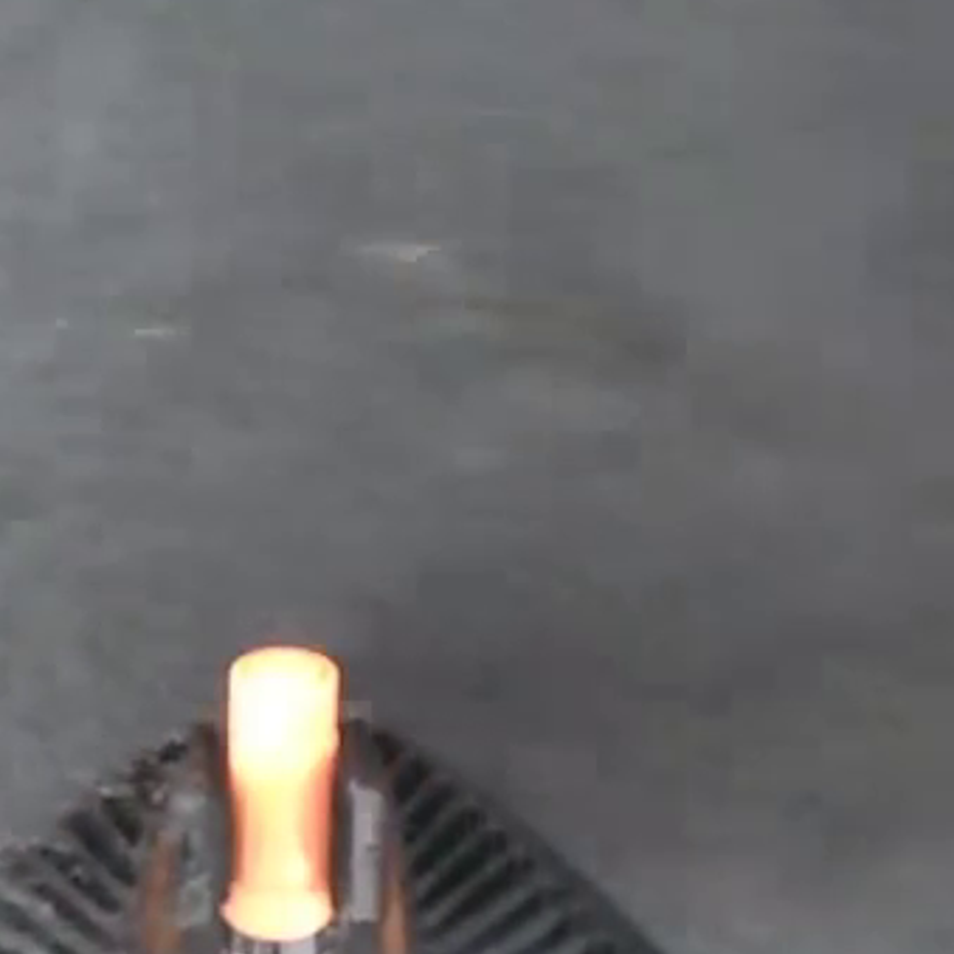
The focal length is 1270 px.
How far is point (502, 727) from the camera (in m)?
0.141
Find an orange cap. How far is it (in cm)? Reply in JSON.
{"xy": [282, 783], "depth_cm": 12.4}
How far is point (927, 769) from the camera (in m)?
0.140
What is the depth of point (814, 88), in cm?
10.9
